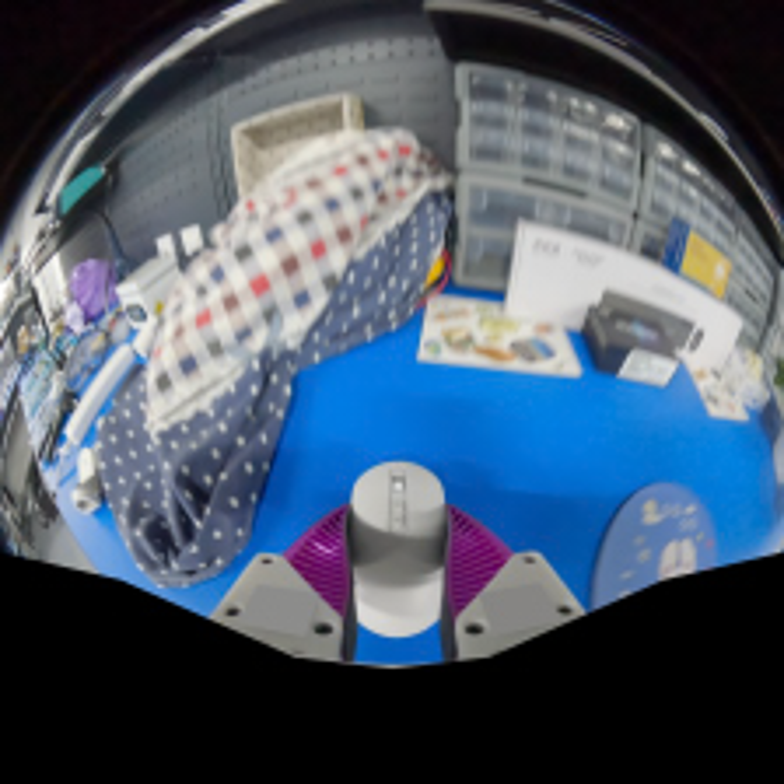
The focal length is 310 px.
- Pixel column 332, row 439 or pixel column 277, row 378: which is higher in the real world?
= pixel column 277, row 378
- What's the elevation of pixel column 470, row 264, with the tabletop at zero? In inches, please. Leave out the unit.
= 2.0
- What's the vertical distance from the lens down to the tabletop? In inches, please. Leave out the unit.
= 9.4
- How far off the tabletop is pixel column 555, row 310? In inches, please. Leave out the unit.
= 1.1
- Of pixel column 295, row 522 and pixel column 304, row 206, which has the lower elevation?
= pixel column 295, row 522
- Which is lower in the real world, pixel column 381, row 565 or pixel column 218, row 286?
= pixel column 381, row 565
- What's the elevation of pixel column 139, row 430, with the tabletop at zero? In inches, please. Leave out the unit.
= 1.0
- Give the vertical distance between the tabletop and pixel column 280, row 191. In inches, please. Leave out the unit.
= 7.3
